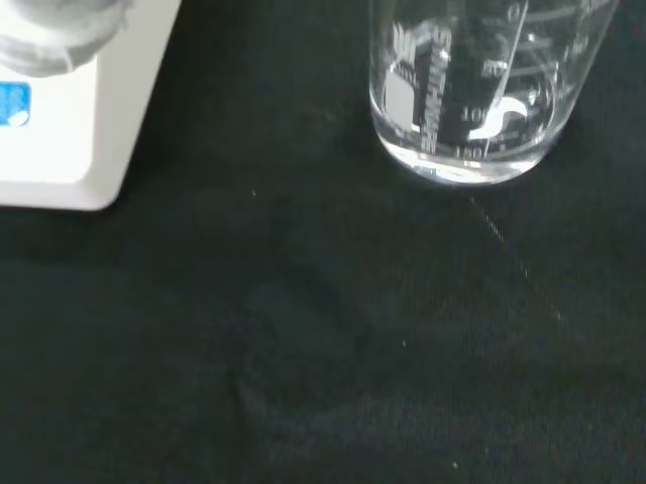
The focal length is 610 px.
How far away does the point at [527, 463] sit from the point where this was shot? 15.5 centimetres
What depth would a depth sensor at the camera report for the point at [554, 38]? 14.8 centimetres
Does the point at [573, 317] fall at a range of less than 10 centimetres from the camera? Reply YES or NO. NO
